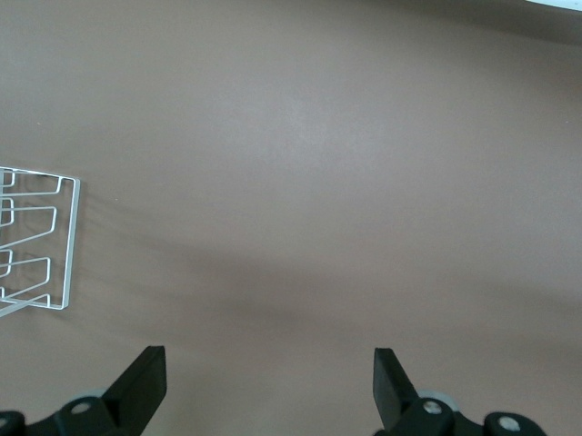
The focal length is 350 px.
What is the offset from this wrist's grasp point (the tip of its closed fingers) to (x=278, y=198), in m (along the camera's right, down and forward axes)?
(-0.014, -0.100, 0.408)

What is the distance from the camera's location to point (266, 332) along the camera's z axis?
23.47 inches

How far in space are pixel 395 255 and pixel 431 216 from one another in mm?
86

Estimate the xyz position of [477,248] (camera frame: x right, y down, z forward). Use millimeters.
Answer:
(301, 43, 573)

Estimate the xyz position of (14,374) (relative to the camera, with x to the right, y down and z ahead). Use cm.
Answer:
(-49.2, 26.9, 61.6)

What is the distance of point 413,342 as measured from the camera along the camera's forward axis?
0.59 metres

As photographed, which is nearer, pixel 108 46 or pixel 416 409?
pixel 416 409

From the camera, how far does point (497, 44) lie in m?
0.54

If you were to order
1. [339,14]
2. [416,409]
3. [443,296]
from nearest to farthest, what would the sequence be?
[416,409] < [339,14] < [443,296]

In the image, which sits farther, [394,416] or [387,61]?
[387,61]

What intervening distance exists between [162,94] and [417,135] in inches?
16.22

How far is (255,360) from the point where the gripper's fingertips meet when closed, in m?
0.47

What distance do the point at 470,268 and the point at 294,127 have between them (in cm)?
36.8

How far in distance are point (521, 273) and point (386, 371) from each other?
56.2 cm

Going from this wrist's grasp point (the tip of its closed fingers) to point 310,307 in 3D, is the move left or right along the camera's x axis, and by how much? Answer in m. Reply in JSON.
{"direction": "right", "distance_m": 0.038}

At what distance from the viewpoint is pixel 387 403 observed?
0.423ft

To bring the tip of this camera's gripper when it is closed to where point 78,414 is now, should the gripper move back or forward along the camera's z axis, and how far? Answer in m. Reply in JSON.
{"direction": "back", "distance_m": 0.064}

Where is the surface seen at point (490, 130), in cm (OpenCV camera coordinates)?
(31.1, -14.5, 55.3)

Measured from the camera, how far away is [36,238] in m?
0.59

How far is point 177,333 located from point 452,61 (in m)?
0.63

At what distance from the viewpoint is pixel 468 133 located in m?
0.55

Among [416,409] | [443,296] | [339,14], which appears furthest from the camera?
[443,296]

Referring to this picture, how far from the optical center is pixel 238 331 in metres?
0.60

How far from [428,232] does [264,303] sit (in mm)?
296

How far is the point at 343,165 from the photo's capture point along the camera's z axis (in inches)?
22.22

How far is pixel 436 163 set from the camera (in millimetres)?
560
